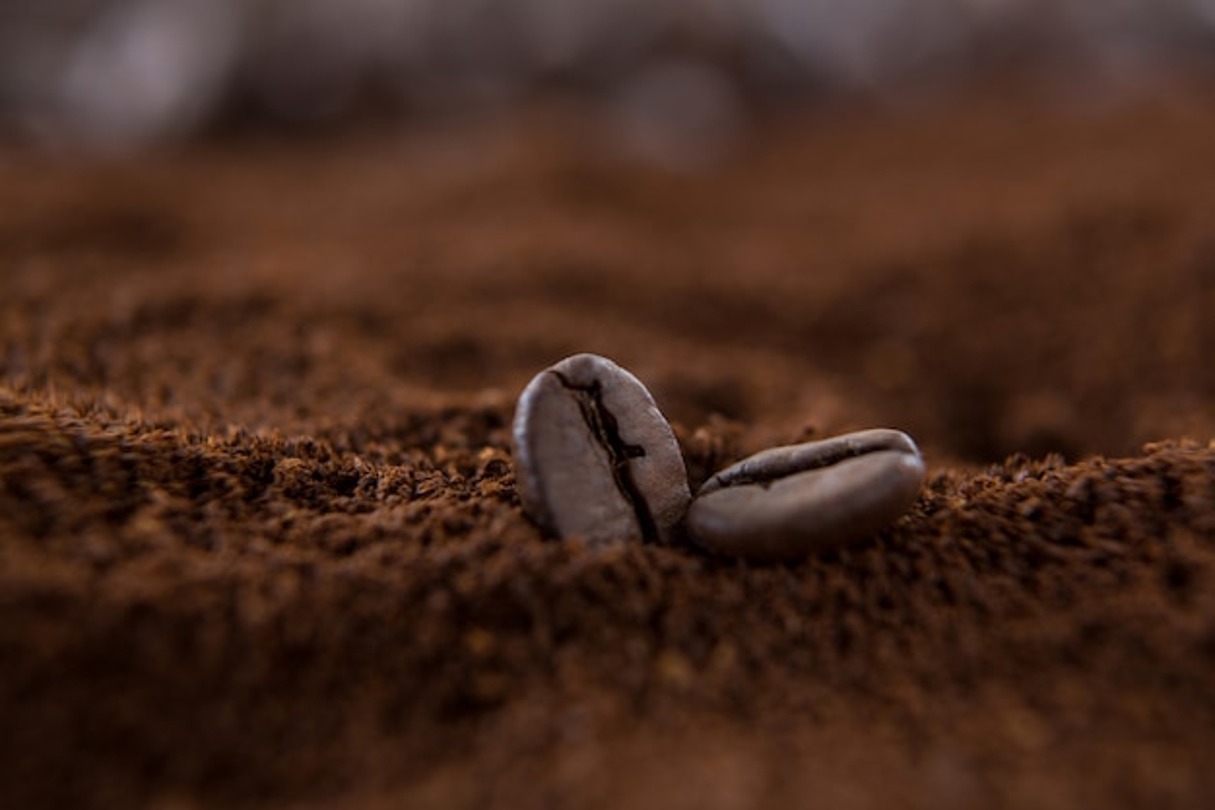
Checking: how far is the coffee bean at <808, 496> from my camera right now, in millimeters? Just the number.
56

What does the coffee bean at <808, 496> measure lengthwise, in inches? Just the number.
0.4

